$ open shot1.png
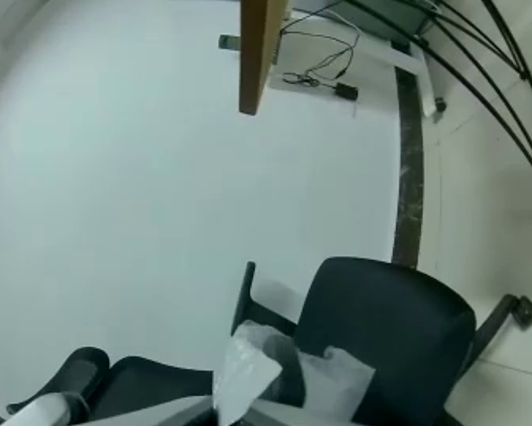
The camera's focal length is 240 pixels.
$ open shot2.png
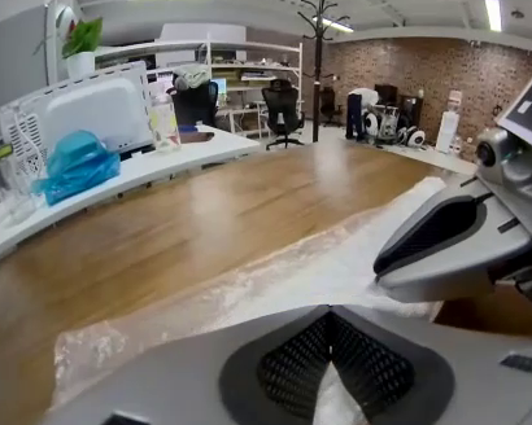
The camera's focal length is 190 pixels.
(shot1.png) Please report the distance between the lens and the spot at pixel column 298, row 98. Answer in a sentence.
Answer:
The spot at pixel column 298, row 98 has a depth from the camera of 1.023 m.
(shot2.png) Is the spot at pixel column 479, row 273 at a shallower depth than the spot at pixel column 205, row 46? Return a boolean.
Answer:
True
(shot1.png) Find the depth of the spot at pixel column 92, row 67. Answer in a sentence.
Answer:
The z-distance from the camera to the spot at pixel column 92, row 67 is 0.988 m.
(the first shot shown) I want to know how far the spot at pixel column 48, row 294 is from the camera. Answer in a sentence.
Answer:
The z-distance from the camera to the spot at pixel column 48, row 294 is 0.644 m.
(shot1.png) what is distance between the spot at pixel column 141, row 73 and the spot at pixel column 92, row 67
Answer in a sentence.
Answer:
The real-world distance between the spot at pixel column 141, row 73 and the spot at pixel column 92, row 67 is approximately 0.316 m.
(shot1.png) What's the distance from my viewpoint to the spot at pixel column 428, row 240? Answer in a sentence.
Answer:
The camera sees the spot at pixel column 428, row 240 at a depth of 0.854 m.
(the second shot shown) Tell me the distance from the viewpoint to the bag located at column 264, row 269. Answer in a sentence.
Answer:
The camera depth at the bag located at column 264, row 269 is 0.189 m.
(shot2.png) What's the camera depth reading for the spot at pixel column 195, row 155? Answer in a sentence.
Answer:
Looking through the camera, the spot at pixel column 195, row 155 is about 0.461 m away.
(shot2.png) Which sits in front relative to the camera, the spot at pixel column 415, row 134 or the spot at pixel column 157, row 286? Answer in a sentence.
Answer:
Between the spot at pixel column 415, row 134 and the spot at pixel column 157, row 286, the one more in the foreground is the spot at pixel column 157, row 286.
